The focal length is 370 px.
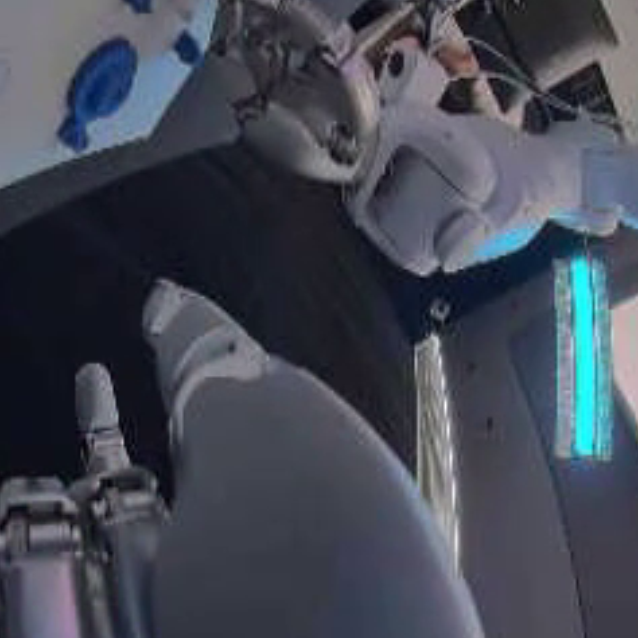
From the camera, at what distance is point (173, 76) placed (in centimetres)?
33.9

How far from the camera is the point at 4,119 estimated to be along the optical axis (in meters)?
0.17

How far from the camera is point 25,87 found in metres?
0.17

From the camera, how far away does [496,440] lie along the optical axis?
1.94 m

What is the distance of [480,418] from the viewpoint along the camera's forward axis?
209.2 cm

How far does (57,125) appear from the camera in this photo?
0.23 metres

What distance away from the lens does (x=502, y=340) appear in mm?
2443
